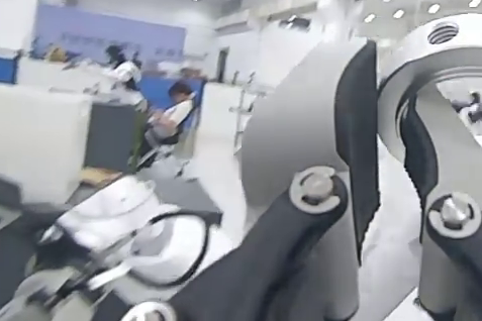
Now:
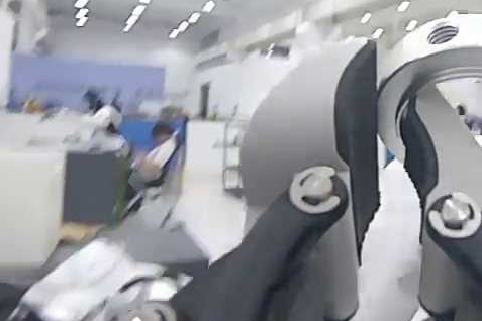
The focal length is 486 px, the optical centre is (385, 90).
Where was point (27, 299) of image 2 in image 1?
[62, 221]
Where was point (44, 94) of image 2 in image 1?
[68, 45]
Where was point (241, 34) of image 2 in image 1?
[263, 3]
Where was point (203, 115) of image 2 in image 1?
[220, 79]
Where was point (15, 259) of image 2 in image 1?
[41, 193]
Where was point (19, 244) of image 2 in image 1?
[45, 179]
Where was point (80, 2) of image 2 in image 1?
out of view
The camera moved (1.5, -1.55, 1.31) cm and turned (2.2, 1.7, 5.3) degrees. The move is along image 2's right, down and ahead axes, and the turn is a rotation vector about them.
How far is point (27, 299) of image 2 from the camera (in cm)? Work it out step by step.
Match in image 1: (62, 221)
Lens distortion: too large to triangulate
Depth by eye ≈ 41.1 cm
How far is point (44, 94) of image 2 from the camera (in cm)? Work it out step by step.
Match in image 1: (68, 45)
Lens distortion: too large to triangulate
Depth by eye ≈ 664.8 cm
